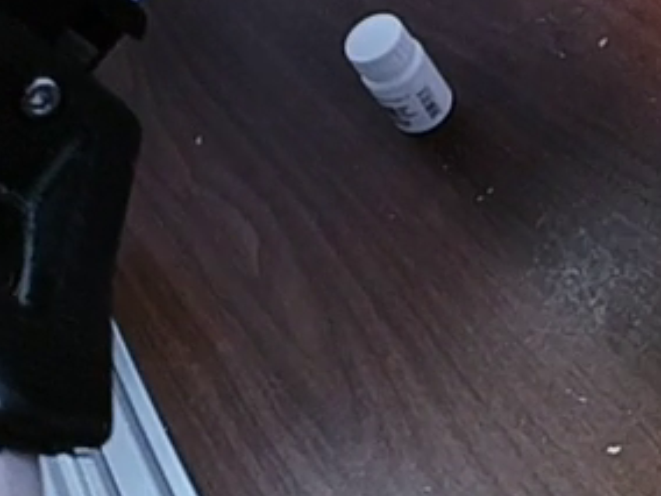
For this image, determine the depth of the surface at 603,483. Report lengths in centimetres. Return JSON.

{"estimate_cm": 26.9}

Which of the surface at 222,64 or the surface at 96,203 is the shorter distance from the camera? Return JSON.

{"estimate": "surface at 96,203"}

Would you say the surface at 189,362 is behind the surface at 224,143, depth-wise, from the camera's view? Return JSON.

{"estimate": false}

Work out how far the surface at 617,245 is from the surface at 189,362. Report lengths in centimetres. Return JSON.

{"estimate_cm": 21.8}

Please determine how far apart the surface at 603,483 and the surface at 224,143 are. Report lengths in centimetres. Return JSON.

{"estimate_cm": 29.5}

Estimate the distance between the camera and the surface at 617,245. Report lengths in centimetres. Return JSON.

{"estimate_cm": 30.9}

